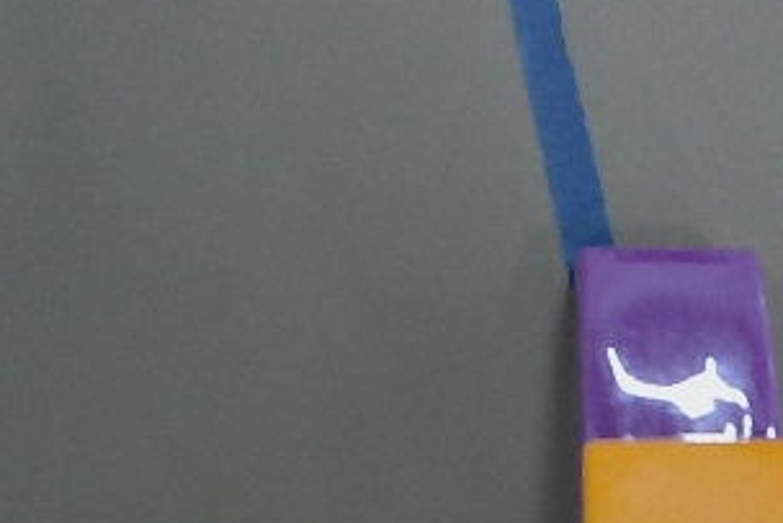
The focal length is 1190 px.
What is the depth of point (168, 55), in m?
0.233
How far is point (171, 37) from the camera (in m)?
0.234
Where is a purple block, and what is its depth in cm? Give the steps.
Pixel: (673, 323)
Edges: (580, 343), (768, 343)
Span in the image = 768 − 580 = 188 px
True span ≈ 3.1 cm
Depth = focal length × true span ÷ span in the image = 1190 × 3.1 ÷ 188 = 19.6 cm
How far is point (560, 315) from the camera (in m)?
0.222
